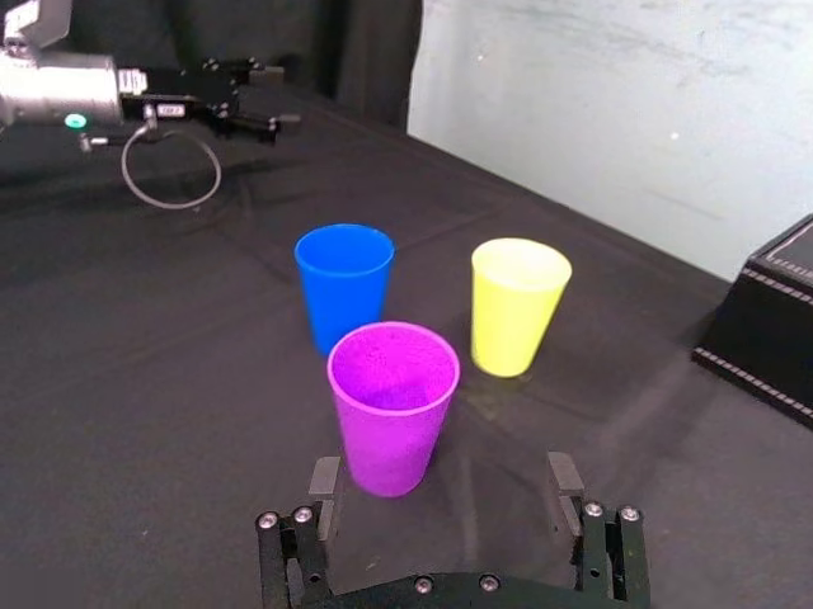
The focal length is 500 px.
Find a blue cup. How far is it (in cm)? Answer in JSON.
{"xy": [343, 259], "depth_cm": 36.2}
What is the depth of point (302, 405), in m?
0.33
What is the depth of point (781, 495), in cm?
29.8
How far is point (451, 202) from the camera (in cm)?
58.2
